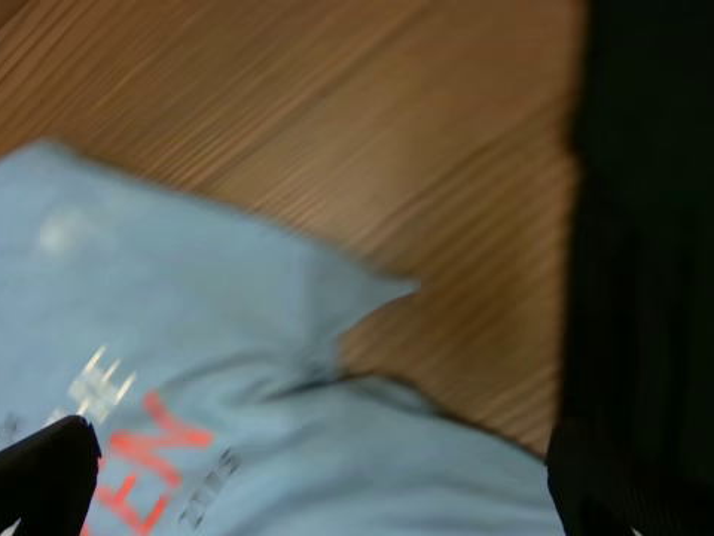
The long black garment at (684,347) sits 259 mm from the gripper's fingertips.
